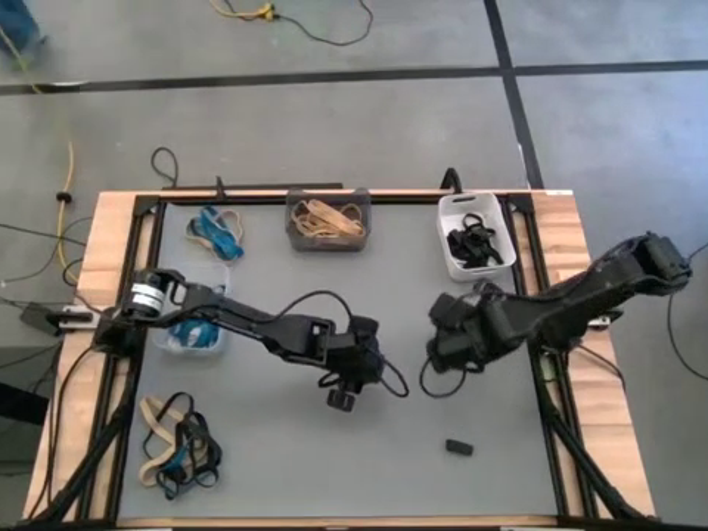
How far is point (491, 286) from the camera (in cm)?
86.5
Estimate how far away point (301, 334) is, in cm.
78.7
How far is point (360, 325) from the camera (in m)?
0.927
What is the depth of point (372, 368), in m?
0.855
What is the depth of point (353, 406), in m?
0.893
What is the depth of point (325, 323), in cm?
81.6
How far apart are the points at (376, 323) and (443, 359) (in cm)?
19.7
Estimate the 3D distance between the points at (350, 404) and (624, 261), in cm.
51.4
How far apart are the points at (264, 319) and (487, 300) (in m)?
0.412
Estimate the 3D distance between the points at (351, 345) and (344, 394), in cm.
16.6
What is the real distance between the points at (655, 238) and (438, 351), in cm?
36.5
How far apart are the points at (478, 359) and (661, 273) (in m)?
0.288
